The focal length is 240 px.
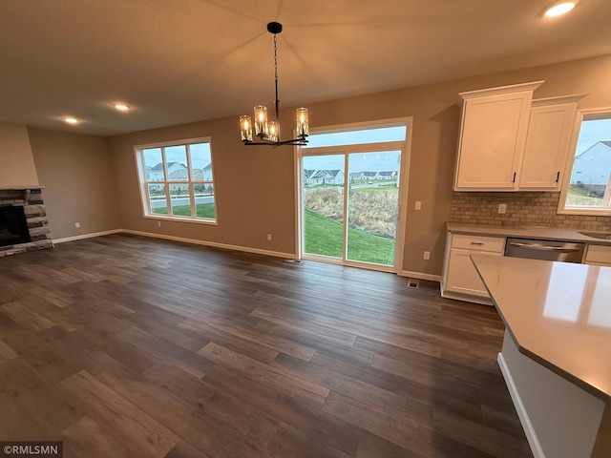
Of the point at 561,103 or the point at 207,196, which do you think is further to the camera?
the point at 207,196

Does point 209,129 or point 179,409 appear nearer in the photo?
point 179,409

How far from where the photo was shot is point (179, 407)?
5.17ft

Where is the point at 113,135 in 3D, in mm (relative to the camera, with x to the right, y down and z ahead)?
(-5093, -2464, 6348)

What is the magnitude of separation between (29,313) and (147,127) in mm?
4333

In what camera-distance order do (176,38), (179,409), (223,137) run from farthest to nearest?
1. (223,137)
2. (176,38)
3. (179,409)

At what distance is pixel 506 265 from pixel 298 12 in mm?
2334

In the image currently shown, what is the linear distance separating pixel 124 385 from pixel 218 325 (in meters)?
0.84

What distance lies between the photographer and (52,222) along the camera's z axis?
18.5 feet

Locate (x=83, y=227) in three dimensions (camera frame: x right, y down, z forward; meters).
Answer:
(-5.72, -0.04, 6.18)

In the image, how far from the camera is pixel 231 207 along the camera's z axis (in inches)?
199

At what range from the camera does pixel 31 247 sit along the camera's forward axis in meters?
5.07

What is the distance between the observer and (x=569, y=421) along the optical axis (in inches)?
40.8

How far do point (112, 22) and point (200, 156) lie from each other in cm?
355

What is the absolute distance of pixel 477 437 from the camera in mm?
1380

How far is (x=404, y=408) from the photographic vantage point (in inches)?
61.4

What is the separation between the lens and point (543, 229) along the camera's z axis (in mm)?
2750

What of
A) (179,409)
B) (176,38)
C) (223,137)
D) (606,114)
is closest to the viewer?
(179,409)

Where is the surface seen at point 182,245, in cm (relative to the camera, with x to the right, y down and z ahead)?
(-280, 38, 548)

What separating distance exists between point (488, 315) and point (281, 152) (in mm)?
3737

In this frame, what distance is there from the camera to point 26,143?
4.88 m

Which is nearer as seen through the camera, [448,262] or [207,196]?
[448,262]

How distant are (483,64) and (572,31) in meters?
0.67
